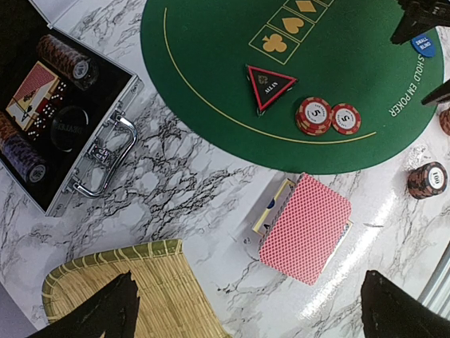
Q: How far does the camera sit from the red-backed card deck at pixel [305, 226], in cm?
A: 25.3
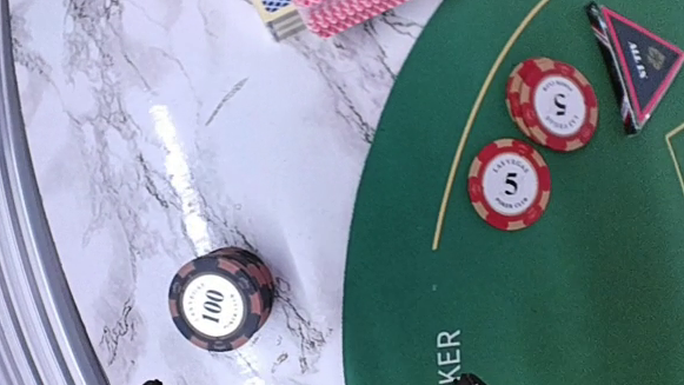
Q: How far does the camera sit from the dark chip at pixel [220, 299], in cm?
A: 15.4
